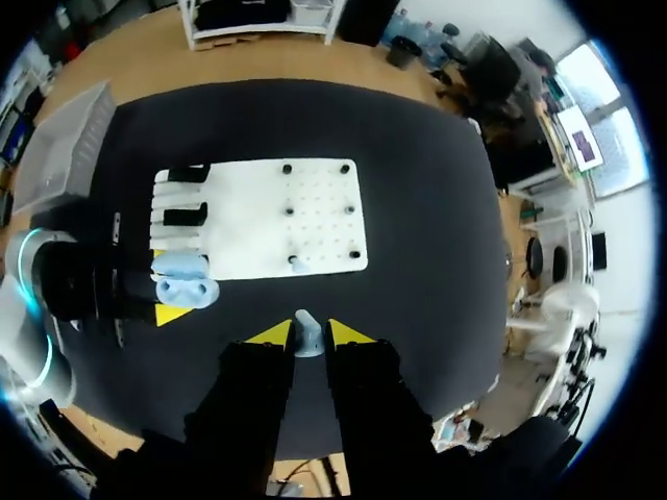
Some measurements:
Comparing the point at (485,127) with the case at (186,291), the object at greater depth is the point at (485,127).
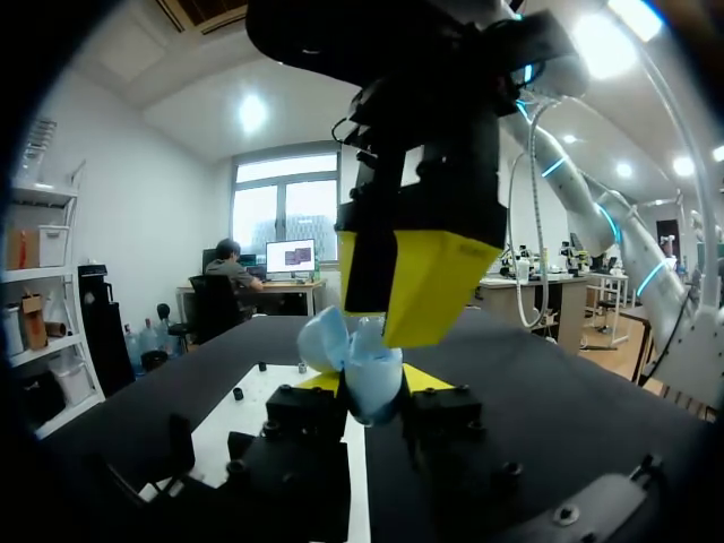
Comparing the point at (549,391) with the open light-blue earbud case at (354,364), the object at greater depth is the point at (549,391).
